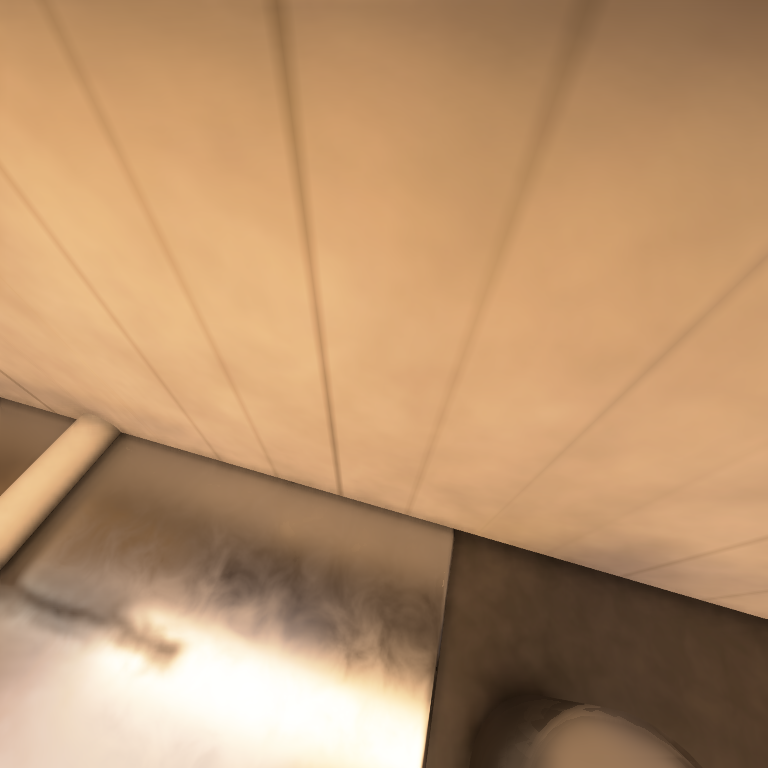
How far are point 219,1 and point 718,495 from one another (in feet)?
1.643

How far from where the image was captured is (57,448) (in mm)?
571

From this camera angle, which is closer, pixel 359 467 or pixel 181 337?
pixel 181 337

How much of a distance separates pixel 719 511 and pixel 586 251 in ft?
1.104

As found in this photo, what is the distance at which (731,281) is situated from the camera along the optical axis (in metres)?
0.175

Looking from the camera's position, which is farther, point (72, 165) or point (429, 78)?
point (72, 165)

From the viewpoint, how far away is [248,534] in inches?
21.87

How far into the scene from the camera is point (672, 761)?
280 millimetres

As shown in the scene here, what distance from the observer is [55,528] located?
21.45 inches

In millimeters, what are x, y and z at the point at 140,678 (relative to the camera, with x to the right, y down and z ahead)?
(-321, 389, 440)

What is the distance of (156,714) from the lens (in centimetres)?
42.1

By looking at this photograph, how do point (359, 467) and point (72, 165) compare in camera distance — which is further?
point (359, 467)

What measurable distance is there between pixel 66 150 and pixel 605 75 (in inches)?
12.12

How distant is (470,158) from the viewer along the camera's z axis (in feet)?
0.536

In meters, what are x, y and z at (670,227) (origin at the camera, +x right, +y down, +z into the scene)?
(0.140, -0.077, 0.164)

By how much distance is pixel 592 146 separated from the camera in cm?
14.8

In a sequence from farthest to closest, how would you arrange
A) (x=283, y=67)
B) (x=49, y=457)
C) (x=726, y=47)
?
1. (x=49, y=457)
2. (x=283, y=67)
3. (x=726, y=47)

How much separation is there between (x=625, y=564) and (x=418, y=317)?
1.727ft

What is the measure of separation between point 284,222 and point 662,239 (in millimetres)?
213

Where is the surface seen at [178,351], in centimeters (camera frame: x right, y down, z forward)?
(-22.8, -3.6, 37.0)

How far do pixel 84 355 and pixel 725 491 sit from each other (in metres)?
0.732

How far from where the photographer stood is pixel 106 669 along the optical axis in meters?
0.444

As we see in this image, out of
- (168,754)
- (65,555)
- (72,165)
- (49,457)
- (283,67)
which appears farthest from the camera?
(49,457)
